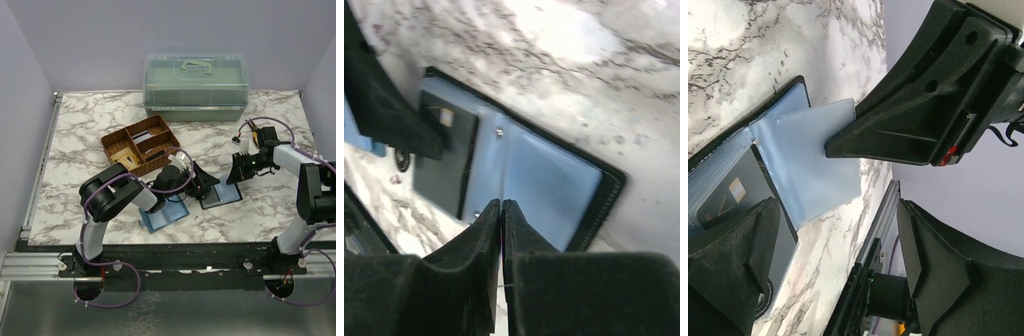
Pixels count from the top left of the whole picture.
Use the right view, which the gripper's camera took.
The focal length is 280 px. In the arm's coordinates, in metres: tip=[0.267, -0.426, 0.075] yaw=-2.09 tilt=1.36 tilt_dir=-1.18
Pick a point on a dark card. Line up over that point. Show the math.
Dark card: at (729, 199)
Going straight down, the gripper lands at: (746, 202)
Offset right in the image ≈ -0.033 m
Offset up in the image ≈ 0.005 m
Image right, in the arm's axes = (cos(yaw), sin(yaw)) = (cos(-2.09), sin(-2.09)) = (-0.496, -0.868)
Image up, in the arm's axes = (-sin(yaw), cos(yaw)) = (0.868, -0.496)
Move = offset right · image right + offset up · image up = -0.033 · (-0.496, -0.868) + 0.005 · (0.868, -0.496) = (0.021, 0.026) m
New position = tip + move = (0.267, -0.426) + (0.021, 0.026) = (0.288, -0.400) m
Distance to move = √(0.021² + 0.026²) = 0.033 m
Lined up before moving (within 0.02 m)? 0.033 ≥ 0.02, so no
